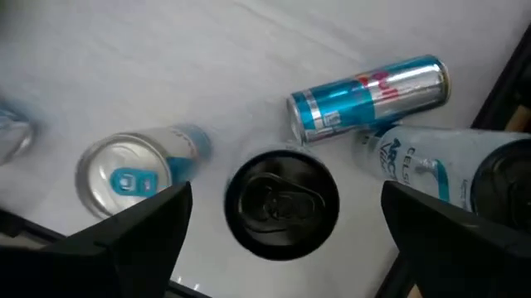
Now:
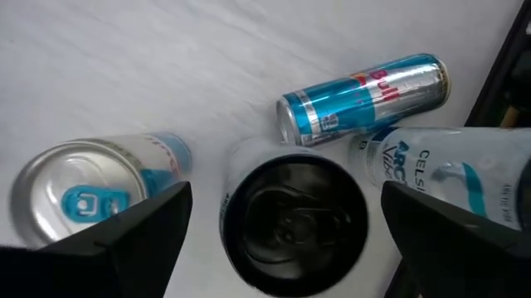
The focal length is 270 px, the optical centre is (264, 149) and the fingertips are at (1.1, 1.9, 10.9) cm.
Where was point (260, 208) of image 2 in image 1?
[253, 190]
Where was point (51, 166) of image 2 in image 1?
[102, 153]
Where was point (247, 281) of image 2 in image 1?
[242, 243]
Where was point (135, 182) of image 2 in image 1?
[162, 167]
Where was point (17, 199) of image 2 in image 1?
[80, 176]
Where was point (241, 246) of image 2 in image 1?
[239, 217]
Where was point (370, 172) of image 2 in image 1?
[369, 165]
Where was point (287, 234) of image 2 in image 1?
[274, 211]
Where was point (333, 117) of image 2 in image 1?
[336, 115]
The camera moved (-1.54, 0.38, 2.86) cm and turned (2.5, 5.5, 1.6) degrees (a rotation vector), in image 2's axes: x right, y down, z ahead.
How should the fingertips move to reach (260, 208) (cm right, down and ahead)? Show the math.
Same point in image 1: (253, 190)
Lens distortion: small
With the camera's turn undone = (253, 190) rotated by (-2.5, -5.5, -1.6) degrees = (228, 203)
Disparity in x = 228 - 260 = -32 px
Pixels from centre = 228 - 264 = -36 px
Depth = (focal length * move right - pixels from centre * move ahead) / disparity = (270 * (-1.54) - (-36) * 2.86) / (-32) = (-415.8 - (-102.96)) / (-32) = -312.84 / (-32) = 9.8 cm
Right of the camera = (x - centre x) * depth / focal length = (260 - 264) * 9.8 / 270 = -0.1 cm
Down from the camera = (y - centre y) * depth / focal length = (208 - 149) * 9.8 / 270 = 2.1 cm
From the fingertips = (right, down, depth) - fingertips = (-0.1, 2.1, 9.8) - (1.1, 1.9, 10.9) = (-1.2, 0.2, -1.1) cm
Between the fingers? yes
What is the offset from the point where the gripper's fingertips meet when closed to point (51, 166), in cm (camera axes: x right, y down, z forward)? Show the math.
Same point in image 1: (102, 153)
Lens distortion: small
With the camera's turn undone = (102, 153) rotated by (-2.5, -5.5, -1.6) degrees = (64, 171)
Disparity in x = 64 - 51 = 13 px
Pixels from centre = 64 - 264 = -200 px
Depth = (focal length * move right - pixels from centre * move ahead) / disparity = (270 * (-1.54) - (-200) * 2.86) / 13 = (-415.8 - (-572)) / 13 = 156.2 / 13 = 12.0 cm
Right of the camera: about -9.7 cm
Down from the camera: about 0.8 cm
From the fingertips = (right, down, depth) - fingertips = (-9.7, 0.8, 12.0) - (1.1, 1.9, 10.9) = (-10.8, -1.1, 1.1) cm
Between the fingers? no
